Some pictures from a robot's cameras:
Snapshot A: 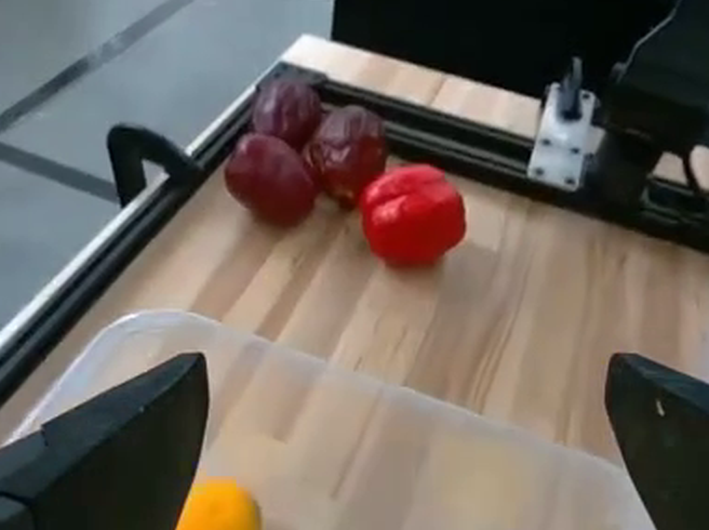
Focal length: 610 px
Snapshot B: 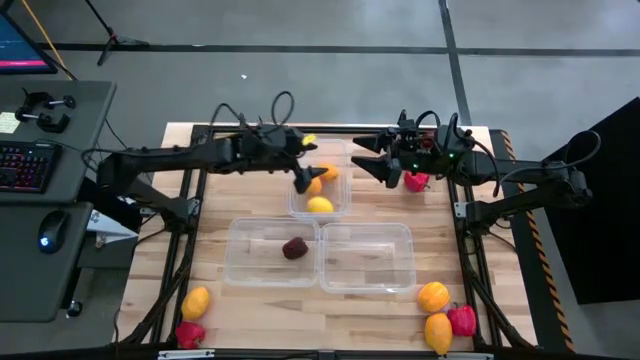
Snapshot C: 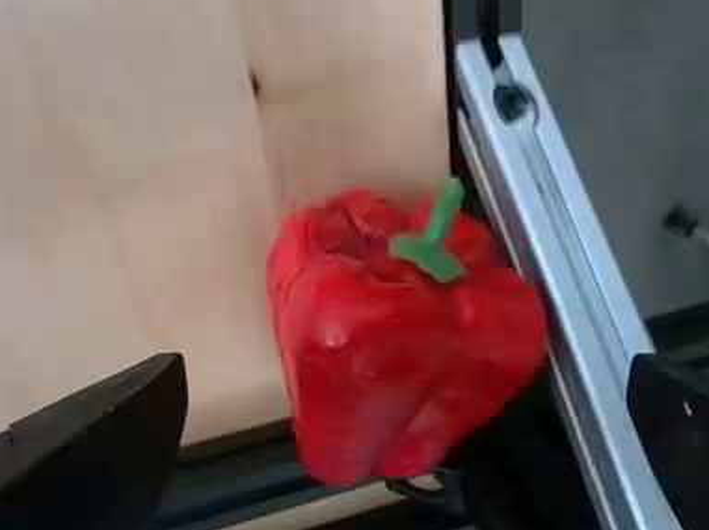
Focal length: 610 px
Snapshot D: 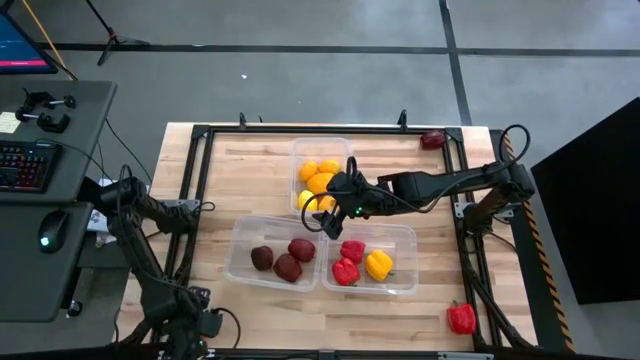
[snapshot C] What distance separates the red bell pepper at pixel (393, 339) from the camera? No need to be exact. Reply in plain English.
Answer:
14 cm from the camera.
